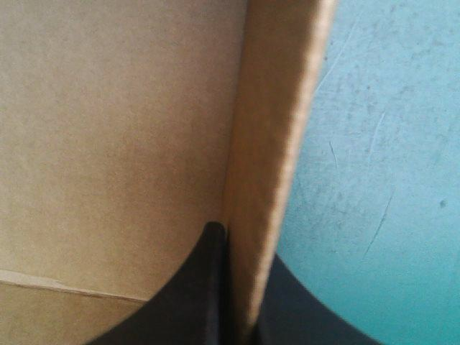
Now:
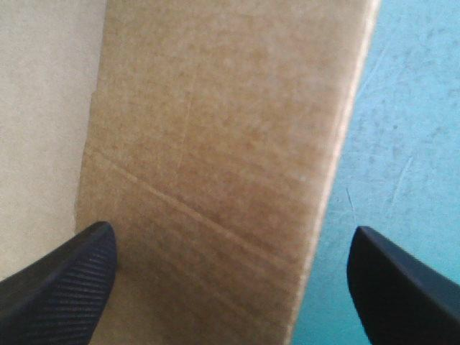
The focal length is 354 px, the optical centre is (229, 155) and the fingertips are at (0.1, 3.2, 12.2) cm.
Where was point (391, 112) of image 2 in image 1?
[364, 75]
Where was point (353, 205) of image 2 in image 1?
[335, 156]
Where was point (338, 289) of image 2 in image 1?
[327, 229]
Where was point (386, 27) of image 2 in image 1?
[355, 4]
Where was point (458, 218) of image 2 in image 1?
[428, 164]
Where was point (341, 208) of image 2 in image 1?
[326, 159]
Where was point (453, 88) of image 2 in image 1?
[416, 52]
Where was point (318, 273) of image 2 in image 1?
[308, 216]
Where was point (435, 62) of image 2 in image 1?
[399, 31]
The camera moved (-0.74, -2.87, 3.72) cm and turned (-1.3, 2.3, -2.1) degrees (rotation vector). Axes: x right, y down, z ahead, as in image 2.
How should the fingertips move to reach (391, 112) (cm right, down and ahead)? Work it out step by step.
In image 1: (364, 75)
Lens distortion: small
Corrected for the turn = (364, 75) rotated by (1.3, -2.3, 2.1) degrees = (352, 72)
Parallax in y = 72 - 112 = -40 px
Pixels from centre = 72 - 155 = -83 px
Depth = (focal length × move down - pixels from centre × move ahead) / parallax = (354 × (-2.87) - (-83) × 3.72) / (-40) = (-1015.98 - (-308.76)) / (-40) = -707.22 / (-40) = 17.7 cm
Right of the camera = (x - centre x) × depth / focal length = (391 - 229) × 17.7 / 354 = 8.1 cm
Down from the camera = (y - centre y) × depth / focal length = (112 - 155) × 17.7 / 354 = -2.1 cm
Offset = (right, down, depth) - fingertips = (8.1, -2.1, 17.7) - (0.1, 3.2, 12.2) = (8.0, -5.3, 5.5) cm
Is that point where the fingertips would close? no
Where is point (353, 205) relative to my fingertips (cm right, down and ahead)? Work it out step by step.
In image 1: (335, 156)
Lens distortion: small
Corrected for the turn = (335, 156) rotated by (1.3, -2.3, 2.1) degrees = (320, 152)
Parallax in y = 152 - 205 = -53 px
Pixels from centre = 152 - 155 = -3 px
Depth = (focal length × move down - pixels from centre × move ahead) / parallax = (354 × (-2.87) - (-3) × 3.72) / (-53) = (-1015.98 - (-11.16)) / (-53) = -1004.82 / (-53) = 19.0 cm
Right of the camera = (x - centre x) × depth / focal length = (353 - 229) × 19.0 / 354 = 6.7 cm
Down from the camera = (y - centre y) × depth / focal length = (205 - 155) × 19.0 / 354 = 2.7 cm
Offset = (right, down, depth) - fingertips = (6.7, 2.7, 19.0) - (0.1, 3.2, 12.2) = (6.6, -0.5, 6.8) cm
Is that point where the fingertips would close? no
